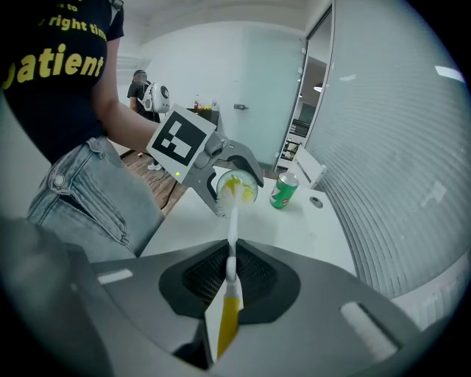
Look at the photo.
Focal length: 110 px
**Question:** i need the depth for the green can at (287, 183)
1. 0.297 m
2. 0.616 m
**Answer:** 1.

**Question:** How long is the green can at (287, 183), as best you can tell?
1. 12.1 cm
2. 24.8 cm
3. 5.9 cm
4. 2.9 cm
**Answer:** 1.

